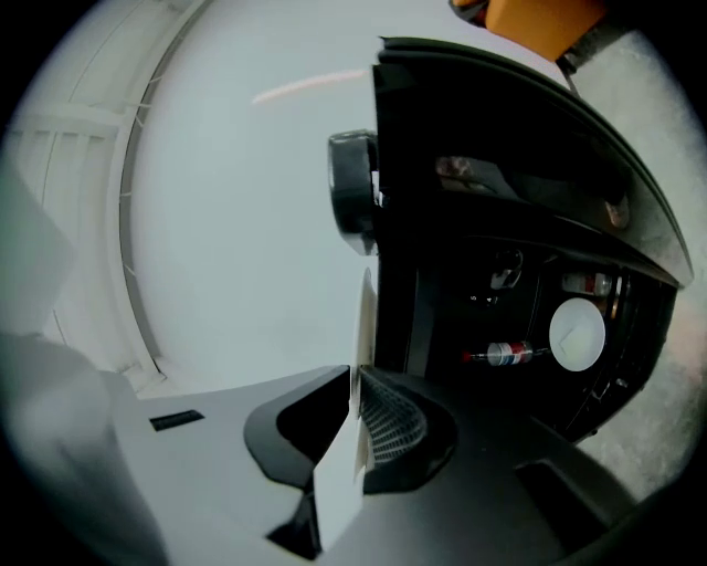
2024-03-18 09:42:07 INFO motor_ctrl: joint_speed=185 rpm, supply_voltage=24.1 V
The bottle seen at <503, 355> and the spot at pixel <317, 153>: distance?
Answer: 71.8 centimetres
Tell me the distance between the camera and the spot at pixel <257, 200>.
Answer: 43.8 centimetres
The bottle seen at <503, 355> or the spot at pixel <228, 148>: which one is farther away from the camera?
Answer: the spot at pixel <228, 148>
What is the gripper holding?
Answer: Nothing that can be seen
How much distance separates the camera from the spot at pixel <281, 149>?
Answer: 39.2 centimetres
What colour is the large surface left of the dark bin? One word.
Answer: White
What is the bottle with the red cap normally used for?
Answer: Holding liquid
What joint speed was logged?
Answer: 185 rpm
